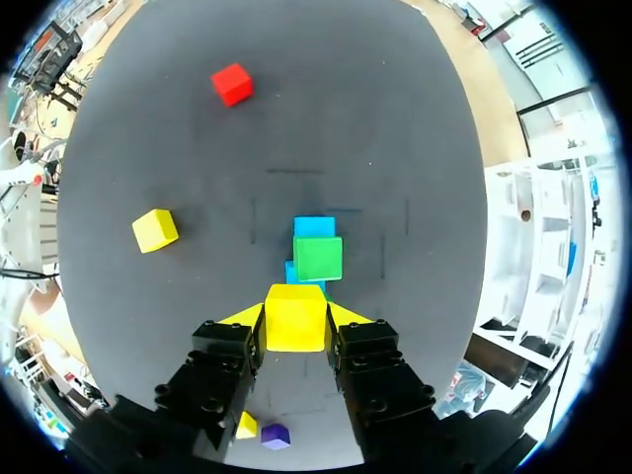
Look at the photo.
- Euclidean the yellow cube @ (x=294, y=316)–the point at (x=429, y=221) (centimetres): 20
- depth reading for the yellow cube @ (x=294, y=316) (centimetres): 9
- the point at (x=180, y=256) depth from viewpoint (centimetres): 18
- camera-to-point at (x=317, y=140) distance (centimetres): 19
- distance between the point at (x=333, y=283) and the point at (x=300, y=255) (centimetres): 8
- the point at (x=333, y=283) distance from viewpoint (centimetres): 20
